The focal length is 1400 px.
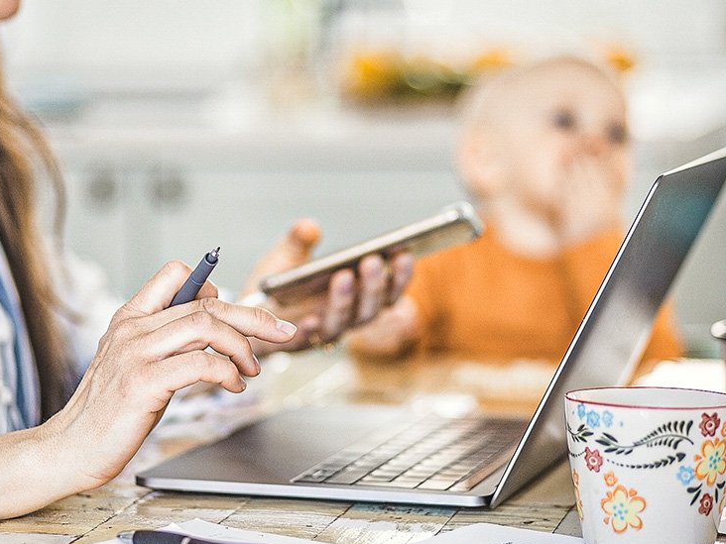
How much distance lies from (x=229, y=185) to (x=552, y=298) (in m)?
1.34

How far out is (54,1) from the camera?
4370 millimetres

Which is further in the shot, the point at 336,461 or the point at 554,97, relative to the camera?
the point at 554,97

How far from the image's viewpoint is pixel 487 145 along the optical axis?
204 centimetres

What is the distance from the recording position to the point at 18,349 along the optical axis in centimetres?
129

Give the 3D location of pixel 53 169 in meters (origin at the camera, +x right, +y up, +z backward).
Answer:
(-0.32, 0.11, -1.45)

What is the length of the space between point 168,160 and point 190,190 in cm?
9

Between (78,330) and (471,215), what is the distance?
47cm

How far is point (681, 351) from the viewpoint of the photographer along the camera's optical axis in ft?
5.85

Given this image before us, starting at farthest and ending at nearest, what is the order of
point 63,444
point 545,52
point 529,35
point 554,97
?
point 529,35, point 545,52, point 554,97, point 63,444

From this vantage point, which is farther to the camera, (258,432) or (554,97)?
(554,97)

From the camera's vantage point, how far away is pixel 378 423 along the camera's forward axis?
120 cm

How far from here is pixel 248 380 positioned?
1412 millimetres

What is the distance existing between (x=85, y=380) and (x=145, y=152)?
2.27 m

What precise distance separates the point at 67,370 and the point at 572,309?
2.64 feet

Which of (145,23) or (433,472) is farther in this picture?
(145,23)

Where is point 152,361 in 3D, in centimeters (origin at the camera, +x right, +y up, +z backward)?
(-13, -6, -87)

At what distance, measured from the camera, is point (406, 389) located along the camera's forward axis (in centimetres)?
140

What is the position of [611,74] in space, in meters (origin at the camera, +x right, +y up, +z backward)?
(0.37, 0.30, -2.12)

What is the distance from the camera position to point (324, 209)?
3.13 metres

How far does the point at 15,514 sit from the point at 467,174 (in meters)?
1.24

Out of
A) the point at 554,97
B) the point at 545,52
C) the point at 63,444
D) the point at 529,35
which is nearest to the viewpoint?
the point at 63,444

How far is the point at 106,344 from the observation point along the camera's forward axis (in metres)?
0.90
